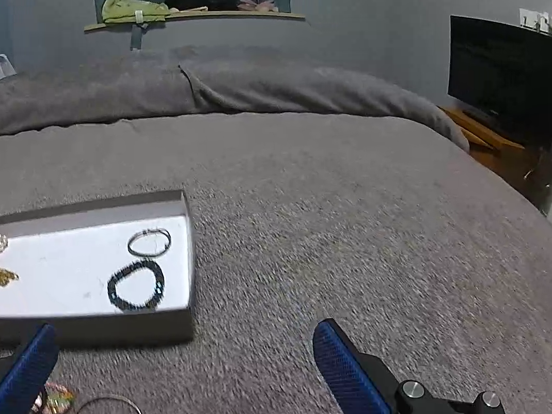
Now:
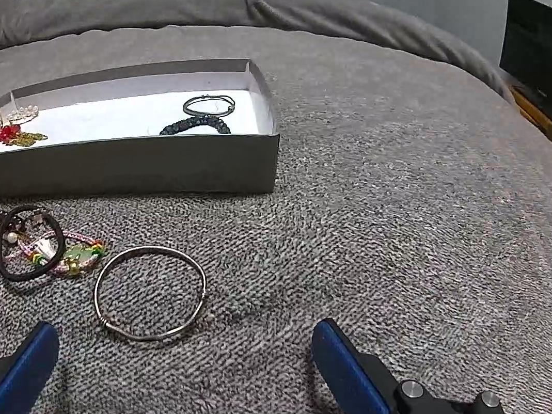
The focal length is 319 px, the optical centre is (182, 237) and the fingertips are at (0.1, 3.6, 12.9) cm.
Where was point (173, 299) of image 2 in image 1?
out of view
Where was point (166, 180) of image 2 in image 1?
[112, 338]
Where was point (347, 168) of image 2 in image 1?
[260, 303]
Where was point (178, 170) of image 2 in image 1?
[120, 333]
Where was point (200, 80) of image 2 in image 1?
[143, 211]
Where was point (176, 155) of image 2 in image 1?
[116, 325]
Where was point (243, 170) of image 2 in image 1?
[167, 331]
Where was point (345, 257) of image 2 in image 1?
[241, 394]
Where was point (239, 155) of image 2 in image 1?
[162, 324]
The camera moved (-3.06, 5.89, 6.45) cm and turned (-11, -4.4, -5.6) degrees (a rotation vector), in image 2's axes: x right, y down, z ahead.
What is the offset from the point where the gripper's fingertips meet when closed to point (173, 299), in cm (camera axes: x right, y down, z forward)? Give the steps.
Match in image 1: out of view, so can't triangulate
Depth ≈ 13.4 cm
Right of the camera = (x - centre x) * depth / focal length = (173 - 182) * 13.4 / 319 = -0.4 cm
Down from the camera = (y - centre y) * depth / focal length = (299 - 237) * 13.4 / 319 = 2.6 cm
Offset = (right, down, depth) - fingertips = (-0.4, 2.6, 13.4) - (0.1, 3.6, 12.9) = (-0.5, -1.0, 0.5) cm
Would the fingertips close on that exact spot? maybe
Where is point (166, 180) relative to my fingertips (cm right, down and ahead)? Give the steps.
Match in image 1: (112, 338)
Lens distortion: too large to triangulate
Depth ≈ 17.5 cm
Right of the camera = (x - centre x) * depth / focal length = (166 - 182) * 17.5 / 319 = -0.9 cm
Down from the camera = (y - centre y) * depth / focal length = (180 - 237) * 17.5 / 319 = -3.1 cm
Offset = (right, down, depth) - fingertips = (-0.9, -3.1, 17.5) - (0.1, 3.6, 12.9) = (-1.0, -6.7, 4.6) cm
Would the fingertips close on that exact spot? no
